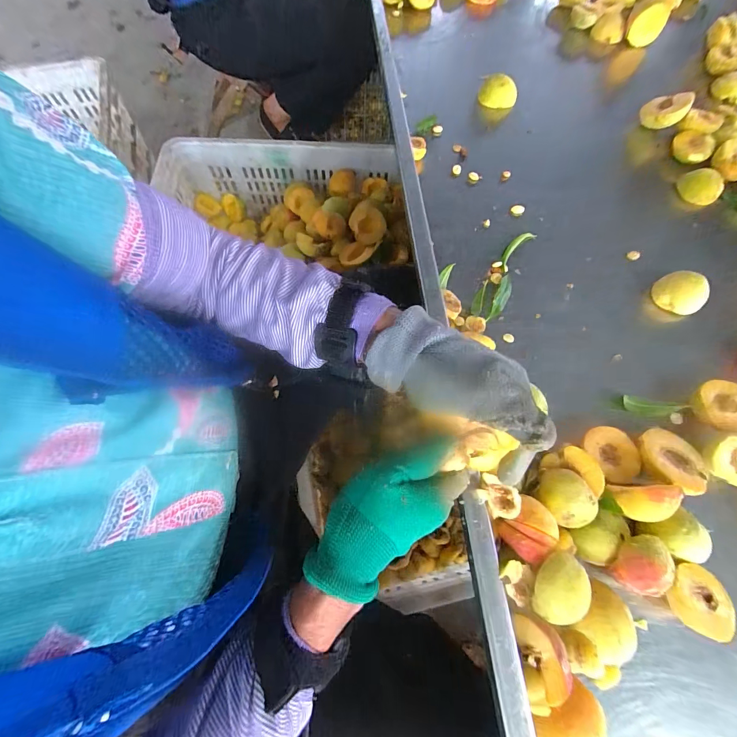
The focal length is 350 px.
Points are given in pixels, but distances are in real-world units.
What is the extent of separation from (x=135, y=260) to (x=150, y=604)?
0.648 feet

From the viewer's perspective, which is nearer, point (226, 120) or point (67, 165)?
point (67, 165)

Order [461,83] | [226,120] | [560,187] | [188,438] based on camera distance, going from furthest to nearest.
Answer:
[226,120] > [461,83] > [560,187] > [188,438]

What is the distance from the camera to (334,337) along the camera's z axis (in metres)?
0.268

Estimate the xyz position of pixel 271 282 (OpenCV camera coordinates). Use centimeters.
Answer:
(-7.5, -6.6, 26.9)

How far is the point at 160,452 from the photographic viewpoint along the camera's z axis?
0.203 metres

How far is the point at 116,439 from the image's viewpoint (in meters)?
0.182

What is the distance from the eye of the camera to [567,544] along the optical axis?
0.322 meters

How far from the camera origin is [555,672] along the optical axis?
271 mm

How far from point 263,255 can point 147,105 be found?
1487 millimetres

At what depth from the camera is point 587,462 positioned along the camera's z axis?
340 mm

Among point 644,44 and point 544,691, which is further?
point 644,44

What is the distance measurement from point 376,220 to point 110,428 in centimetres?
52.1

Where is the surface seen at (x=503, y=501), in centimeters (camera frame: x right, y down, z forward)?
(12.1, 11.9, 30.9)

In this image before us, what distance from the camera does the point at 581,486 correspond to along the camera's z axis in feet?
1.055

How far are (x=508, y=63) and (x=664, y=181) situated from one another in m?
0.346

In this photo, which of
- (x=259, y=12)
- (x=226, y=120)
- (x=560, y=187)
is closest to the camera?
(x=560, y=187)

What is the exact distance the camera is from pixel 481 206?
51.2 centimetres

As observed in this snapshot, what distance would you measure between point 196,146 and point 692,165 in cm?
89.7

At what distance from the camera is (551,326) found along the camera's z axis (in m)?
0.443

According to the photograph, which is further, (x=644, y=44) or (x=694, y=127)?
(x=644, y=44)

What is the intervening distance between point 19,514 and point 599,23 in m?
1.072

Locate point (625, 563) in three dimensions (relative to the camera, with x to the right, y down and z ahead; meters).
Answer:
(0.230, 0.174, 0.309)
